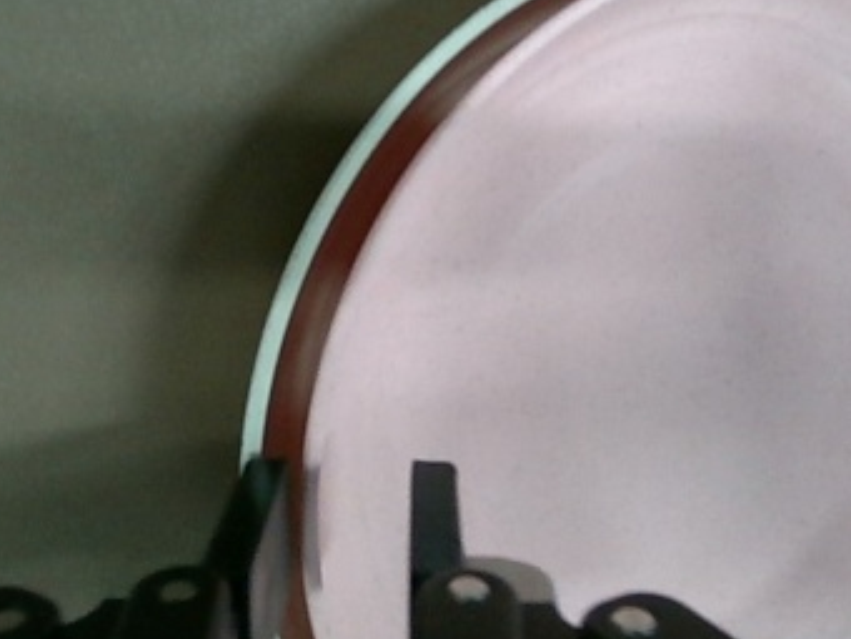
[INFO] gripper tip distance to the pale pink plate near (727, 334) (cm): 10
